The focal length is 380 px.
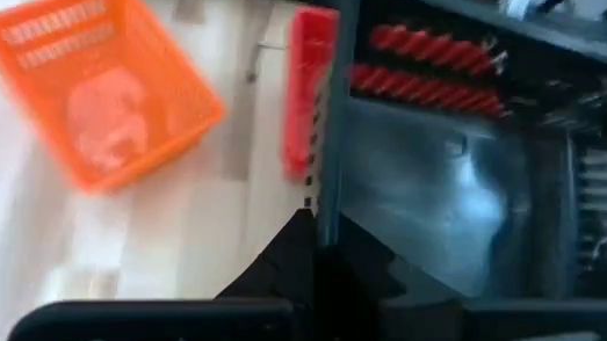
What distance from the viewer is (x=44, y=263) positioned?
0.25m

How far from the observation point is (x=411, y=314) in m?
0.05

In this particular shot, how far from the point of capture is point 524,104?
6.73 inches

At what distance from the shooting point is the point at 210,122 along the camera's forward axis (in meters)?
0.27

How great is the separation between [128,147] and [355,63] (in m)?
0.23

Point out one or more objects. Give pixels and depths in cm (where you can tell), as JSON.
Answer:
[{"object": "red basket", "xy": [308, 93]}, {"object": "orange basket", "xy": [96, 81], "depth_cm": 30.9}, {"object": "black basket", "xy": [450, 197], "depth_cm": 16.7}]

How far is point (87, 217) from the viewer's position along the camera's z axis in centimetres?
27.3

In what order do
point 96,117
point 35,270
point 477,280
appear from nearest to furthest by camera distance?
point 477,280
point 35,270
point 96,117

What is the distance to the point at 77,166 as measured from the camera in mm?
234

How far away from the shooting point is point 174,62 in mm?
290

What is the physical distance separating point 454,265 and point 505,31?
0.09m

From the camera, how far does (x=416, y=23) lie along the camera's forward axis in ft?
0.41

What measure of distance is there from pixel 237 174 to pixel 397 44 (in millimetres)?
215

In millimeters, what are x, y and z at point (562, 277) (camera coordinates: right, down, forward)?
(113, 47, 172)

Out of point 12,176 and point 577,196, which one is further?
point 12,176

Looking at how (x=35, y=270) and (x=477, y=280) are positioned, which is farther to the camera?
(x=35, y=270)

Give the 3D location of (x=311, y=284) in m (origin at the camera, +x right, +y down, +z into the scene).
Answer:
(0.001, 0.020, 0.065)

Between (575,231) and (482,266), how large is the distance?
0.05 meters
